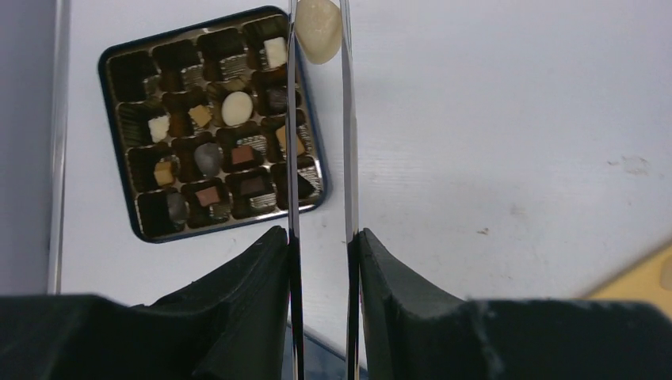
- If I poke the tray located at <171, 73> on its right side, will it slide toward the centre of the photo?
A. no
B. yes
- A
- Which side edge of the image, right or left, would the tray located at <171, 73> reach first if pushed sideways along the shortest route out?
A. right
B. left
- B
